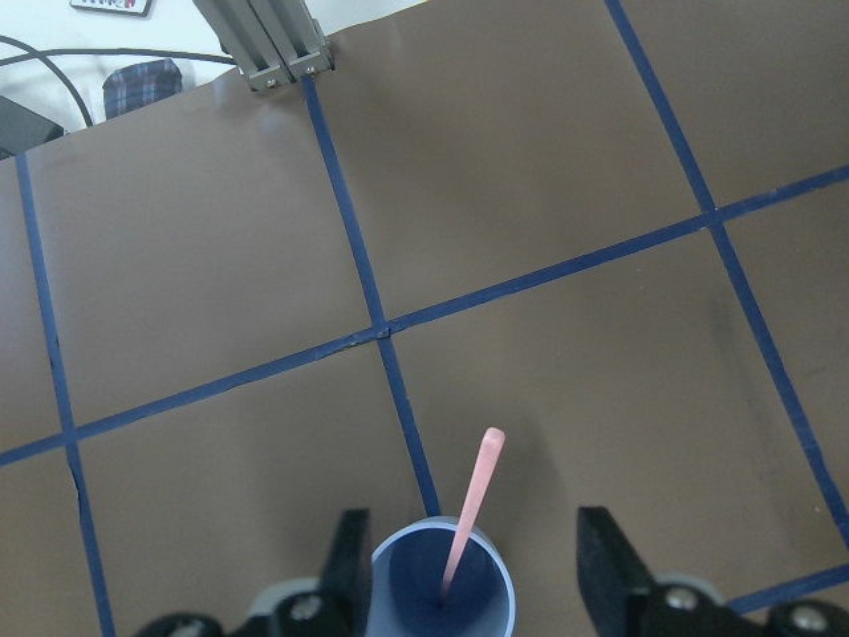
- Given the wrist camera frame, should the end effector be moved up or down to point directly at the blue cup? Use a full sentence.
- In the camera picture, the vertical way to aim at the blue cup is down.
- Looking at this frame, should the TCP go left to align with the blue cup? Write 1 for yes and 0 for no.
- 1
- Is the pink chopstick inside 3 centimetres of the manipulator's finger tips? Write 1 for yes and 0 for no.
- 0
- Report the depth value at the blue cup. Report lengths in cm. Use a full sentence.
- The distance between the camera and the blue cup comes out to 38.9 centimetres.
